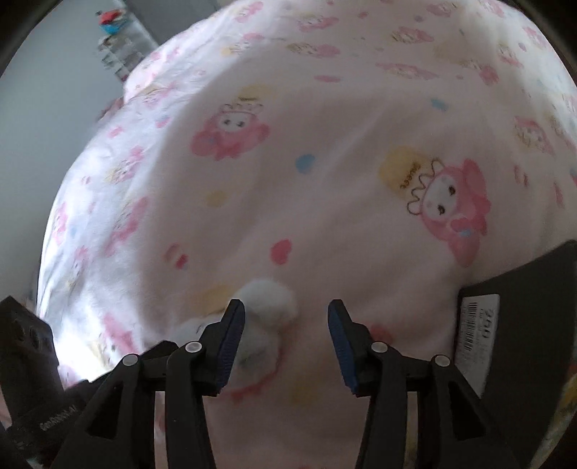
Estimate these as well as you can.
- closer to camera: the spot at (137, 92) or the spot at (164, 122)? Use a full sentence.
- Of the spot at (164, 122) and the spot at (137, 92), the one nearer the lens is the spot at (164, 122).
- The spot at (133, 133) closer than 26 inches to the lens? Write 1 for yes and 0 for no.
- 1
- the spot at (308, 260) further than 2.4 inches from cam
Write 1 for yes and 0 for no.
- 1
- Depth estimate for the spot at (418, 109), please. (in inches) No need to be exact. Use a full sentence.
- The spot at (418, 109) has a depth from the camera of 6 inches.
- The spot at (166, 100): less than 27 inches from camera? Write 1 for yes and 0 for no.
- 1
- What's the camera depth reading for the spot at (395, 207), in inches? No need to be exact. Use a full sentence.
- In camera coordinates, the spot at (395, 207) has a depth of 5 inches.
